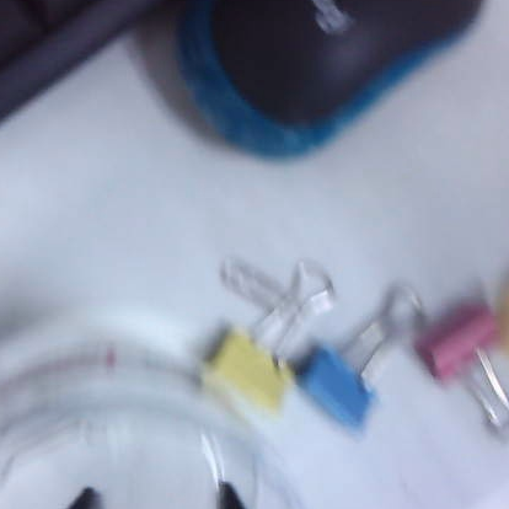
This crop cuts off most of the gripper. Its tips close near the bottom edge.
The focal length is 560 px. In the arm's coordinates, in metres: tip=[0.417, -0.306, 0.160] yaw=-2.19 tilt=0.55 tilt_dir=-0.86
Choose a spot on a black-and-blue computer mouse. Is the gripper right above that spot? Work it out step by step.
Black-and-blue computer mouse: at (285, 60)
Spot straight below the gripper: (147, 407)
Error right in the image ≈ 0.028 m
Error up in the image ≈ 0.093 m
Image right, in the arm's axes = (cos(yaw), sin(yaw)) = (cos(-2.19), sin(-2.19)) = (-0.580, -0.814)
Image up, in the arm's axes = (-sin(yaw), cos(yaw)) = (0.814, -0.580)
Move = error right * image right + error up * image up = 0.028 * (-0.580, -0.814) + 0.093 * (0.814, -0.580) = (0.059, -0.077) m
Goal = tip + move = (0.417, -0.306) + (0.059, -0.077) = (0.476, -0.383) m
Length of the move = sqrt(0.059^2 + (-0.077)^2) = 0.097 m
Lined up (within 0.02 m)? 0.097 >= 0.02, so no
